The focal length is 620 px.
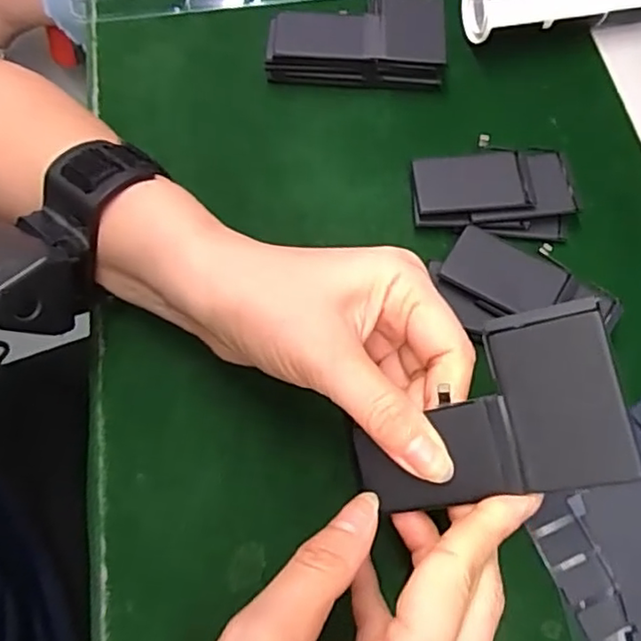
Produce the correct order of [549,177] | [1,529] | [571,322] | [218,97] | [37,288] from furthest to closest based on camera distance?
1. [1,529]
2. [218,97]
3. [549,177]
4. [37,288]
5. [571,322]

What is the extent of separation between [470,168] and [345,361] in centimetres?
15.1

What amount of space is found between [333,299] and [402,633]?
10.9 cm

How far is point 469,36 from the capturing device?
0.363 meters

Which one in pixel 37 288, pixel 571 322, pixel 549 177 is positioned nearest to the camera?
pixel 571 322

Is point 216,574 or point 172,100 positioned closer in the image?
point 216,574

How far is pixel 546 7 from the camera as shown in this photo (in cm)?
34.5

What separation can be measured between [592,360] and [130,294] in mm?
189

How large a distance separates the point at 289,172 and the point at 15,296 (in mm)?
157

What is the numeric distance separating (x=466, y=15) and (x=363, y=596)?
31.7 cm

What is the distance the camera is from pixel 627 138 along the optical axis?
0.344m

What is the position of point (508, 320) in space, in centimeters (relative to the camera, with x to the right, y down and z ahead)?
(6.3, 0.0, 20.8)

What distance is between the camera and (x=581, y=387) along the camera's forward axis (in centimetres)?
19.8

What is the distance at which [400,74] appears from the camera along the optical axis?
13.73 inches

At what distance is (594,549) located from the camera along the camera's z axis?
0.252 meters

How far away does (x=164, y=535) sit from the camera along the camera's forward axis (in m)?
0.257

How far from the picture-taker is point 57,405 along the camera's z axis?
528 mm

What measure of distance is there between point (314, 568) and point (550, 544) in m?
0.117

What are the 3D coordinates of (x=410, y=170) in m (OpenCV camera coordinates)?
(0.046, -0.077, 0.318)

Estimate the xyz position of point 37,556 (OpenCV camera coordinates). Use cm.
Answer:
(-18.3, 15.3, 41.3)

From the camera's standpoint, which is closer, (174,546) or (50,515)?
(174,546)

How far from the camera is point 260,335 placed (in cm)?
21.9

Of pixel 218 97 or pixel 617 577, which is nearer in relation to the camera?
pixel 617 577
